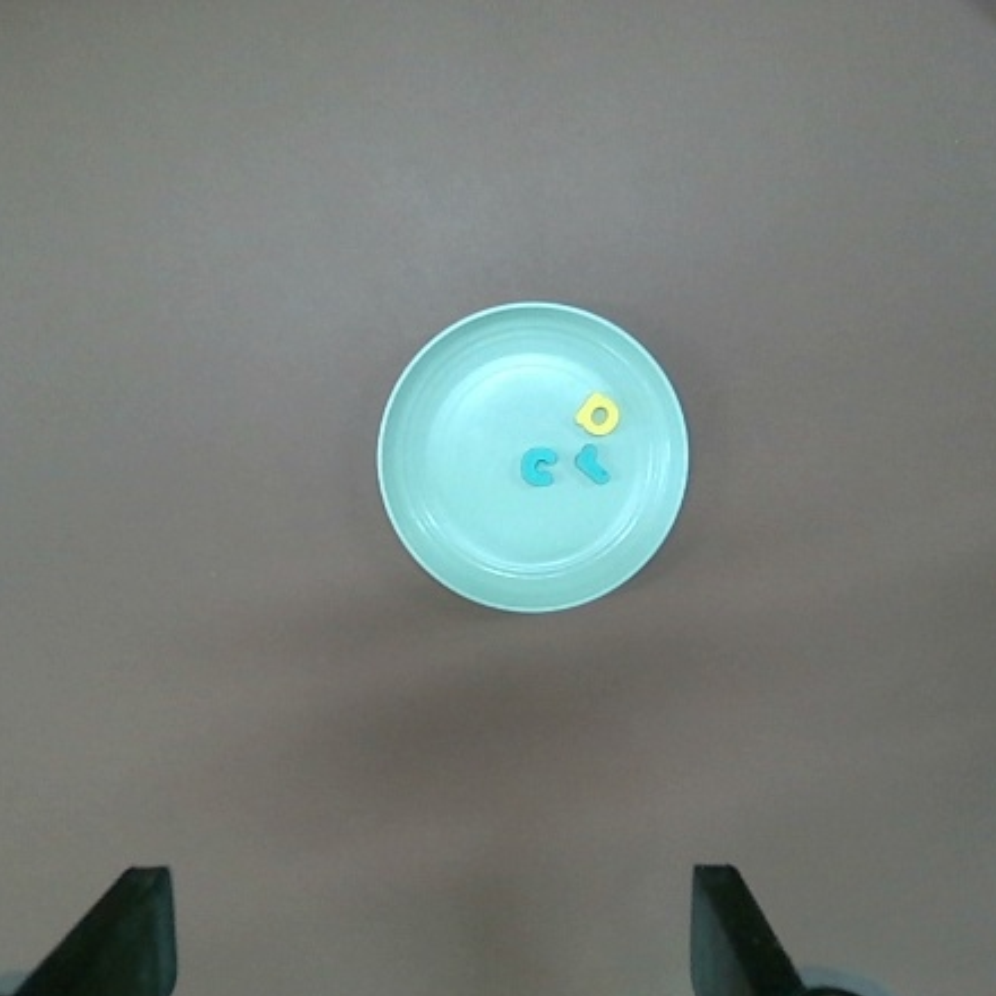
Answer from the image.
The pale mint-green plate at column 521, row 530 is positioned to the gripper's right.
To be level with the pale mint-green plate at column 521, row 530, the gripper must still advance 0.425 meters.
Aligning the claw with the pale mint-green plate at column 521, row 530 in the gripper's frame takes 0.030 meters right and 0.040 meters up.
